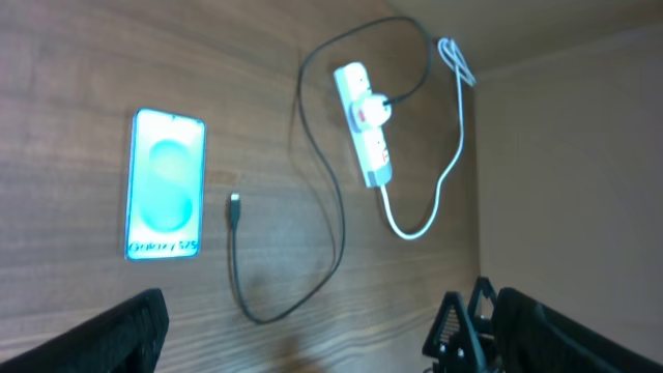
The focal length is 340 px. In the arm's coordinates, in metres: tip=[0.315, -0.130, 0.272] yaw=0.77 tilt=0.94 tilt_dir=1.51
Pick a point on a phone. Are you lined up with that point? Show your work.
Phone: at (167, 160)
Going straight down, the gripper lands at: (100, 249)
Offset right in the image ≈ 0.050 m
Offset up in the image ≈ 0.088 m
Image right, in the arm's axes = (cos(yaw), sin(yaw)) = (cos(0.77), sin(0.77)) = (0.718, 0.696)
Image up, in the arm's axes = (-sin(yaw), cos(yaw)) = (-0.696, 0.718)
Move = offset right × image right + offset up × image up = 0.050 × (0.718, 0.696) + 0.088 × (-0.696, 0.718) = (-0.025, 0.098) m
Goal = tip + move = (0.315, -0.130) + (-0.025, 0.098) = (0.290, -0.032) m
Length of the move = √((-0.025)² + 0.098²) = 0.101 m
Lined up (within 0.02 m)? 0.101 ≥ 0.02, so no
